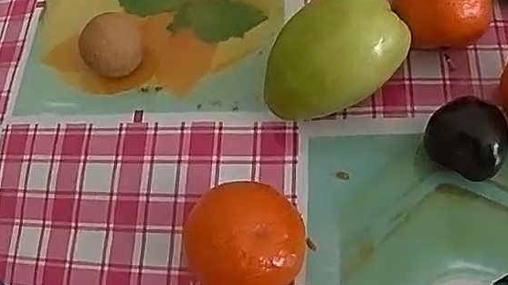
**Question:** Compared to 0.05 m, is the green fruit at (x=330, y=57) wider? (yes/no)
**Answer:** No

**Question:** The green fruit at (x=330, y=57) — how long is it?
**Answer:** 0.052 m

